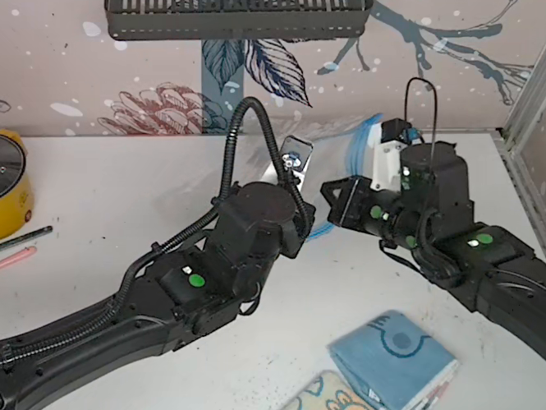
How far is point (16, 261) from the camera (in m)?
1.03
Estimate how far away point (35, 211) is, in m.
1.12
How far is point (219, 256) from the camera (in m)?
0.58
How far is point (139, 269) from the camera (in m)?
0.57
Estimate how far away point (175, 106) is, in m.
1.23
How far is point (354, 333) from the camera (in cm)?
94.9
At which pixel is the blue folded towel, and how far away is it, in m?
(394, 360), 0.904 m
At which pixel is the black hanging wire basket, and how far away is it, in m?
(146, 0), 0.948 m
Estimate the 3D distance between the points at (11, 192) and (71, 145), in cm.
29.2
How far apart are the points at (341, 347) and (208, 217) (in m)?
0.46
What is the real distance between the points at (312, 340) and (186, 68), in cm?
55.9
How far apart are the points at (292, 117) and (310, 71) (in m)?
0.11
